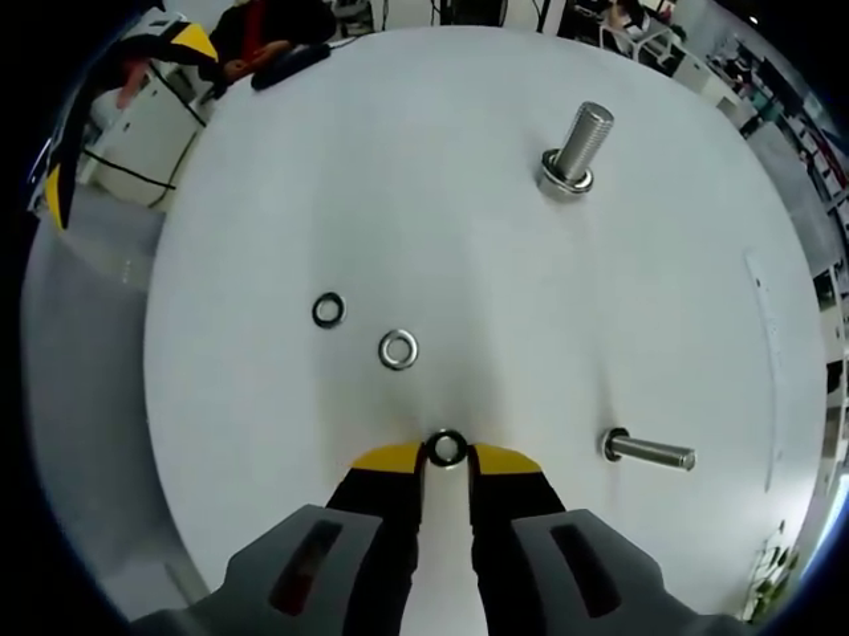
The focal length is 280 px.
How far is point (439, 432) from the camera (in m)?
0.123
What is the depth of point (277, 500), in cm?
11.4
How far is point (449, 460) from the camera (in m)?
0.119
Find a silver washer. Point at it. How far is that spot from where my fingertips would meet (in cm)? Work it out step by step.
Where the fingertips would meet: pixel (441, 453), depth ≈ 12.5 cm
Silver washer: pixel (399, 334), depth ≈ 13.4 cm
Forward = object depth − fingertip depth = 13.4 − 12.5 = 0.9 cm
Right of the fingertips ≈ -2.0 cm
Down from the fingertips ≈ -5.7 cm
Straight-line distance = √(forward² + right² + down²) = √(0.9² + (-2.0)² + (-5.7)²) = 6.1 cm
